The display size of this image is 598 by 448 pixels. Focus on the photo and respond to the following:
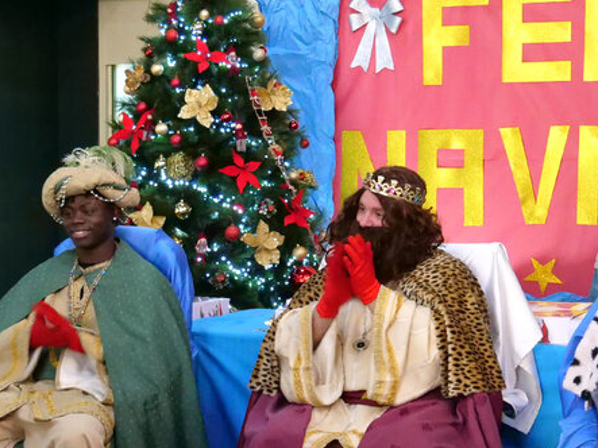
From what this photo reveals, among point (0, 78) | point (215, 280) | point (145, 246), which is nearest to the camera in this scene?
point (145, 246)

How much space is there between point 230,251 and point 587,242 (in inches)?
70.0

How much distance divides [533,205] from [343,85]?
1.14 m

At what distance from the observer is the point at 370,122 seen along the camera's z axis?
732 cm

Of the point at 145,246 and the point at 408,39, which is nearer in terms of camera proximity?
the point at 145,246

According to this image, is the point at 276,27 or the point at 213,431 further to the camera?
the point at 276,27

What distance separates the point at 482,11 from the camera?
7129 mm

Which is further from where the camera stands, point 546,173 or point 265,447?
point 546,173

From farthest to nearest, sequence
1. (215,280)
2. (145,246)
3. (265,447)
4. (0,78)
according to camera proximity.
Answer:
(0,78)
(215,280)
(145,246)
(265,447)

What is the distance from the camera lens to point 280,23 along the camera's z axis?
724cm

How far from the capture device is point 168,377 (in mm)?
4688

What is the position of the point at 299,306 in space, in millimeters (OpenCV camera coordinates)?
(0, 268, 4587)

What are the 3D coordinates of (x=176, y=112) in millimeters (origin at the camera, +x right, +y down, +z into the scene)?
(-585, -528, 6792)

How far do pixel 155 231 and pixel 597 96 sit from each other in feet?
9.41

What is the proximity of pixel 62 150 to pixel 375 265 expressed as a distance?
8.12 meters

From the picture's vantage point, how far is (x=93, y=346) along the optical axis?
15.5 feet

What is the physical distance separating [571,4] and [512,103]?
54 centimetres

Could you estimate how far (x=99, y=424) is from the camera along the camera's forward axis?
4474mm

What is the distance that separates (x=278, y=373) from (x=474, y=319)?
64 centimetres

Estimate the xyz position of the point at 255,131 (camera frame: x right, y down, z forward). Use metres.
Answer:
(-0.21, -0.45, 6.94)

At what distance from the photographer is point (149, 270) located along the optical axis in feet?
16.0

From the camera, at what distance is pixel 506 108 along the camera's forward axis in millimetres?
7153

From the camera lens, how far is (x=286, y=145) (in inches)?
278
